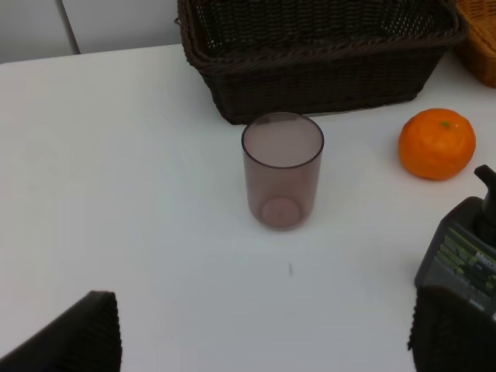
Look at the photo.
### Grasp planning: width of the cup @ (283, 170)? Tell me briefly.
The true width of the cup @ (283, 170) is 64 mm.

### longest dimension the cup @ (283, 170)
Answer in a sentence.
The physical length of the cup @ (283, 170) comes to roughly 112 mm.

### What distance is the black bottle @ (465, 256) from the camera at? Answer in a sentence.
The distance from the camera to the black bottle @ (465, 256) comes out to 338 mm.

